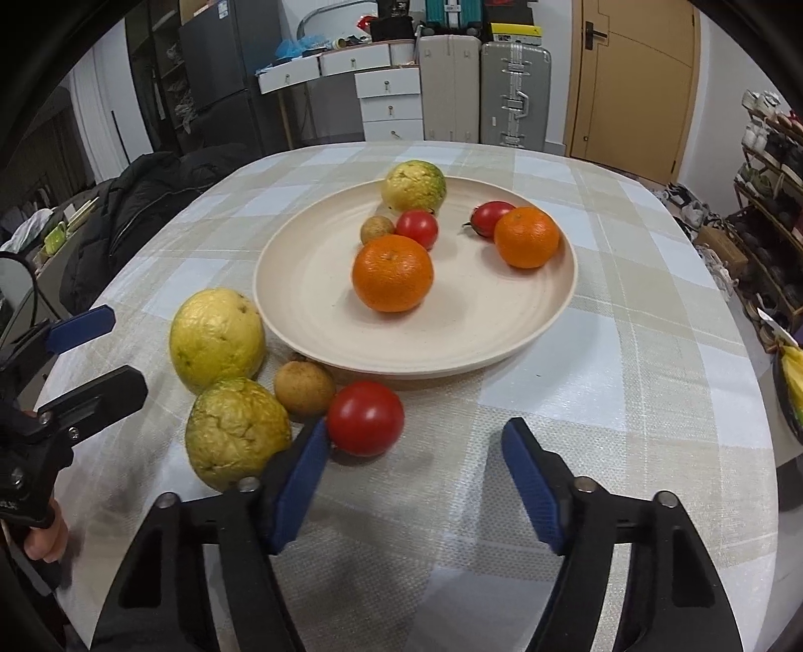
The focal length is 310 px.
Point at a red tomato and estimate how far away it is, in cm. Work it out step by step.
Location: (366, 415)
Edge pixels: (349, 453), (382, 385)
Size in pixels = √((382 − 349)² + (453 − 385)²) = 76 px
Actual size ≈ 2.9 cm
Depth = focal length × actual size ÷ size in pixels = 310 × 2.9 ÷ 76 = 11.8 cm
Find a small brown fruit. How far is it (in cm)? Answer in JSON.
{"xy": [375, 227], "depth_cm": 18.8}
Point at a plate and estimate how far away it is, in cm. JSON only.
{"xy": [483, 309], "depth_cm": 16.8}
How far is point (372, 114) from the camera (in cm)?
132.5
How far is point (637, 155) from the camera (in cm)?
141.4
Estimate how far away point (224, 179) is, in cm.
40.7
